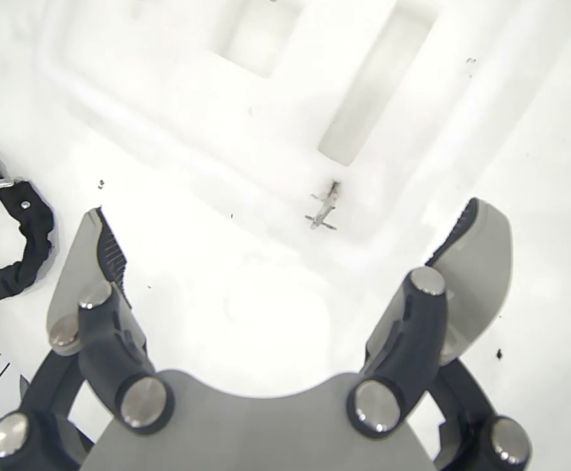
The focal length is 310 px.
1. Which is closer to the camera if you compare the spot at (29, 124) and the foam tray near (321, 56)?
the foam tray near (321, 56)
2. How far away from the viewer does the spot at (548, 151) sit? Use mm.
approx. 182 mm
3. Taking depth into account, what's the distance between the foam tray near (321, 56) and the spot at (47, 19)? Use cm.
approx. 21.4 cm
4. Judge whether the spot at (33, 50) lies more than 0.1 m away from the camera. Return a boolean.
true
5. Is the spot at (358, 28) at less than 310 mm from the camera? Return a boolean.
true
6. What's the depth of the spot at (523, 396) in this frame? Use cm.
approx. 22.9 cm
